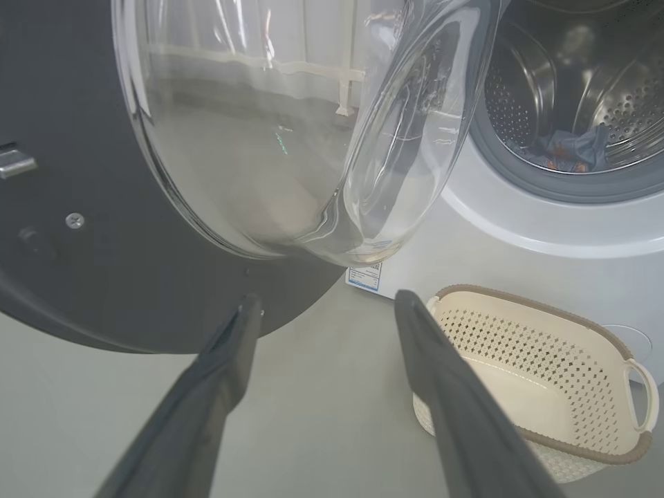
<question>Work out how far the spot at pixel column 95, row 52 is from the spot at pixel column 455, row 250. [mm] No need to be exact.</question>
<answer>523 millimetres</answer>
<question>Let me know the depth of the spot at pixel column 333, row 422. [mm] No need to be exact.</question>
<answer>495 millimetres</answer>
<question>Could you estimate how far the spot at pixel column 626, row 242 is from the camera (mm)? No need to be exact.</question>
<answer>447 millimetres</answer>
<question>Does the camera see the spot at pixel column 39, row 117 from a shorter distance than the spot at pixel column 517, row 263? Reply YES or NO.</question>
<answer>YES</answer>
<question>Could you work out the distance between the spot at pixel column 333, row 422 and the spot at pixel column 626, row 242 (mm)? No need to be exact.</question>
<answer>479 millimetres</answer>
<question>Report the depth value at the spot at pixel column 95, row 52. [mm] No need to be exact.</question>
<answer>124 millimetres</answer>
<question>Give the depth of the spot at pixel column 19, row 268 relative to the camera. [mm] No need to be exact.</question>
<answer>136 millimetres</answer>
